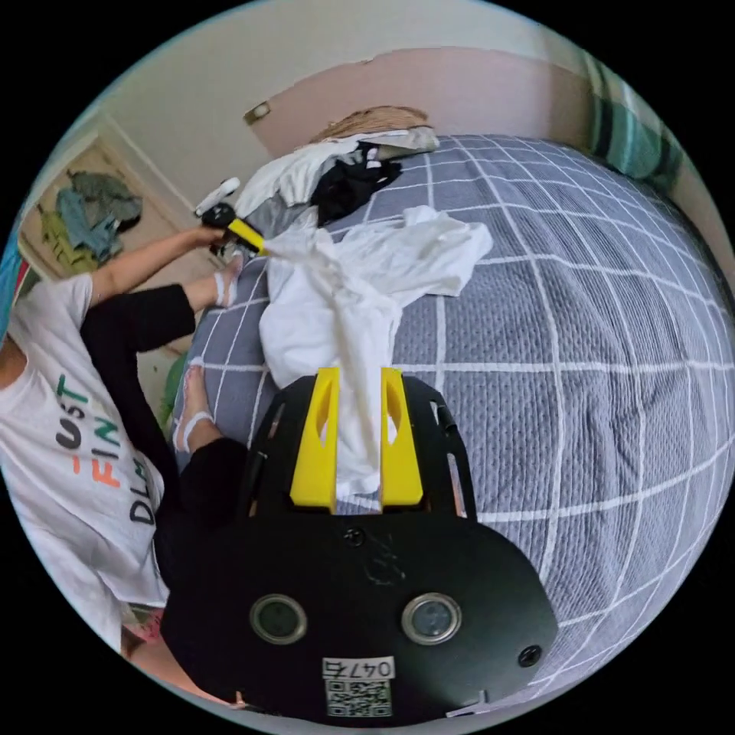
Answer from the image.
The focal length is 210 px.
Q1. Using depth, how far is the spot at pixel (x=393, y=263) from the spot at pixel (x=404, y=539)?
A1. 36.2 centimeters

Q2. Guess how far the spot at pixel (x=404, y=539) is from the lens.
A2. 4.4 centimeters

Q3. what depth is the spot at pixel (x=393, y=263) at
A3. 32.8 centimeters

